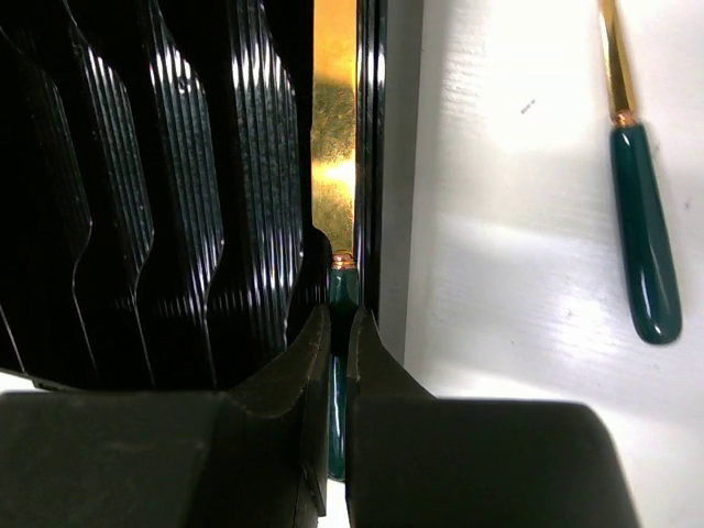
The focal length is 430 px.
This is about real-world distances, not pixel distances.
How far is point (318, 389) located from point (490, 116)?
0.129 meters

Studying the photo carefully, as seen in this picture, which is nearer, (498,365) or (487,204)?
(487,204)

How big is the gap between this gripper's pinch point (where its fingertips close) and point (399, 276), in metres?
0.041

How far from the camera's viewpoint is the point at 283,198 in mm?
197

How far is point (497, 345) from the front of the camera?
199 mm

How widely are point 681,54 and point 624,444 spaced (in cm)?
16.3

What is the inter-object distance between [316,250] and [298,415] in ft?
0.458

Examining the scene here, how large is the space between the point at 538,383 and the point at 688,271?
77 millimetres

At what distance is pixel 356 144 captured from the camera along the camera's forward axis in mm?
129

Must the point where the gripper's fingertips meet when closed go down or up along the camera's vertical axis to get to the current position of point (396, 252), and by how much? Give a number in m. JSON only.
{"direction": "up", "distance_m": 0.022}

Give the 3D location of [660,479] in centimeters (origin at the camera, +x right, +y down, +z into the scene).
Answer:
(13.8, 10.1, 19.7)

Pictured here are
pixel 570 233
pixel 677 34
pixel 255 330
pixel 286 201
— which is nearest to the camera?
pixel 677 34

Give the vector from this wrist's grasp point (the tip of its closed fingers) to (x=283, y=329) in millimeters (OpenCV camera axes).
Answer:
(-33, 15, 67)

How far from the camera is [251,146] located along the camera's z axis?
7.58 inches

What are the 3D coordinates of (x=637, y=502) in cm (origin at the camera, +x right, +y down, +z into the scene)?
(13.3, 11.6, 20.5)

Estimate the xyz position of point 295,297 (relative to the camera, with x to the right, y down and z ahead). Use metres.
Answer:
(-0.030, 0.017, 0.198)

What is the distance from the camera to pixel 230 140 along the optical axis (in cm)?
19.4

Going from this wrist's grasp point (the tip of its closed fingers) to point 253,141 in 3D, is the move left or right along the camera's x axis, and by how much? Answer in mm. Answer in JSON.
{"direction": "left", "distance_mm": 42}

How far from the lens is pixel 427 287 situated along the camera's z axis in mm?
199

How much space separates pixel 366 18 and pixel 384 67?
1.4cm

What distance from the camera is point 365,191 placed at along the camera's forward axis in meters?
0.136

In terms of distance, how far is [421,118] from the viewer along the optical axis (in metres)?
0.172

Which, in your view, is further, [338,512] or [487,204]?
[487,204]

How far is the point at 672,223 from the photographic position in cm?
15.7

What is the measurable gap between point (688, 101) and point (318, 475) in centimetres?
16.3

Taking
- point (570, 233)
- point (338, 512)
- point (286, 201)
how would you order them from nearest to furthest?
point (338, 512)
point (570, 233)
point (286, 201)
